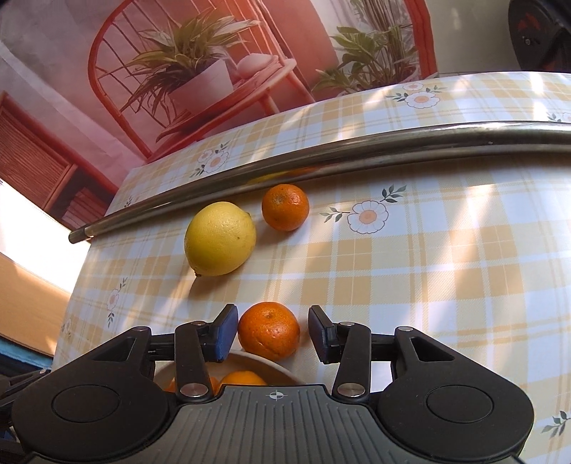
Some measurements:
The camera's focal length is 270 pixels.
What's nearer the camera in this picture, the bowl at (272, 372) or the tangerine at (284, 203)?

The bowl sits closer.

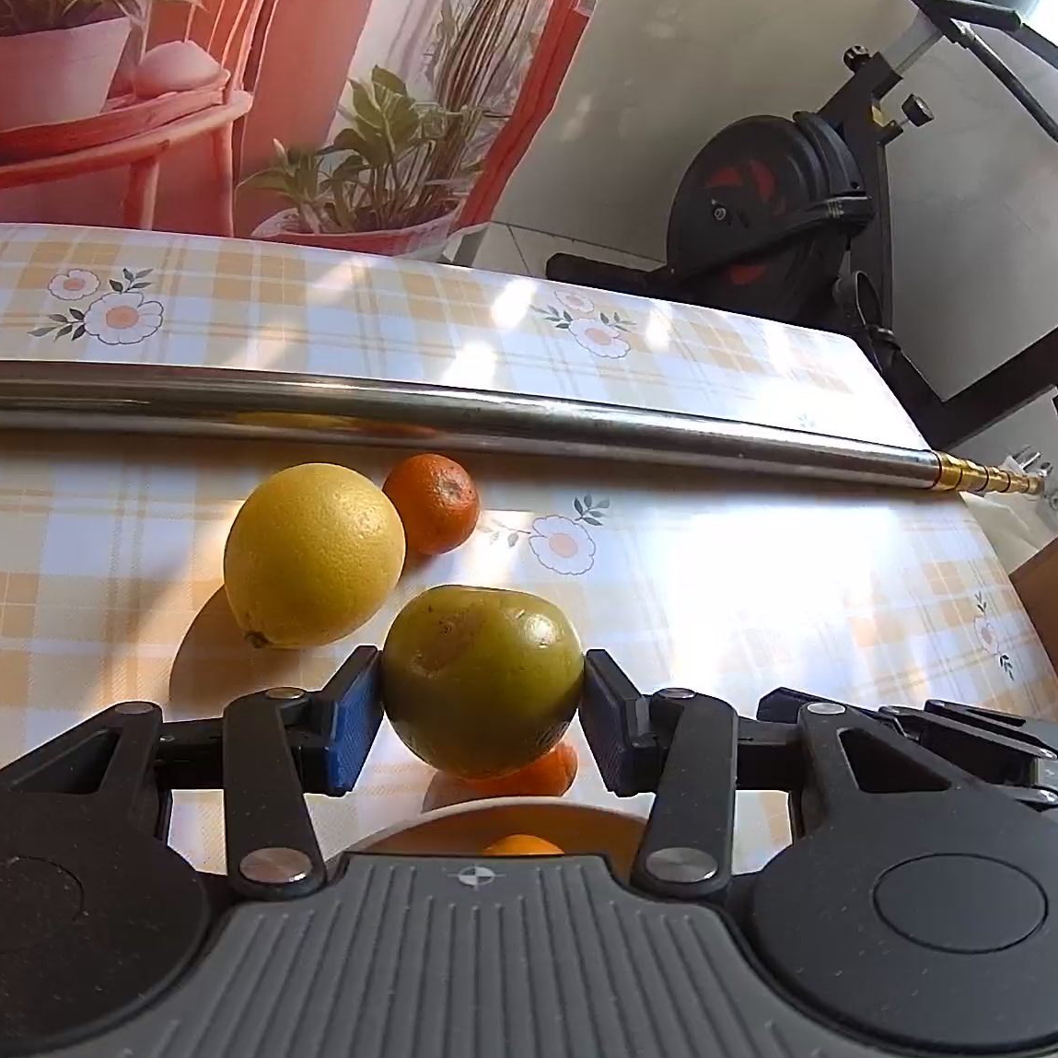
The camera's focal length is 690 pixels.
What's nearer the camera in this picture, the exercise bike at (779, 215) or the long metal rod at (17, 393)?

The long metal rod sits closer.

